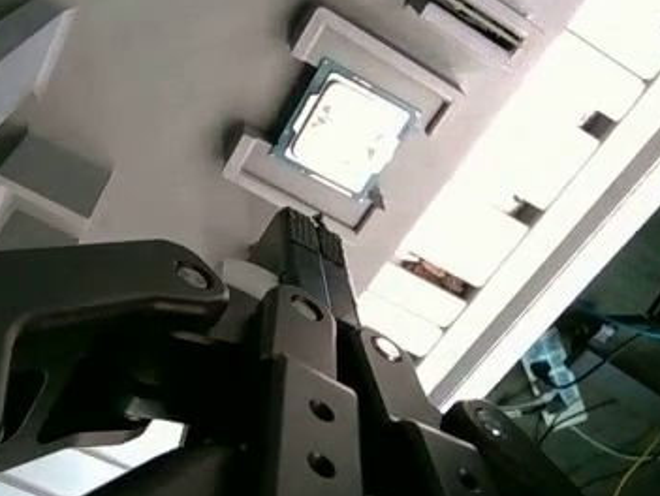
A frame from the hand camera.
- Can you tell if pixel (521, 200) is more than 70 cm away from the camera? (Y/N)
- N.
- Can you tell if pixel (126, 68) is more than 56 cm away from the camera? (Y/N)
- N.
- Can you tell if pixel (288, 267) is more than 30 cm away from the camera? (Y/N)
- N.
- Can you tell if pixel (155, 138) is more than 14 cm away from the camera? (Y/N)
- Y.
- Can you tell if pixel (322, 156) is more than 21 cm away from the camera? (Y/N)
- Y.
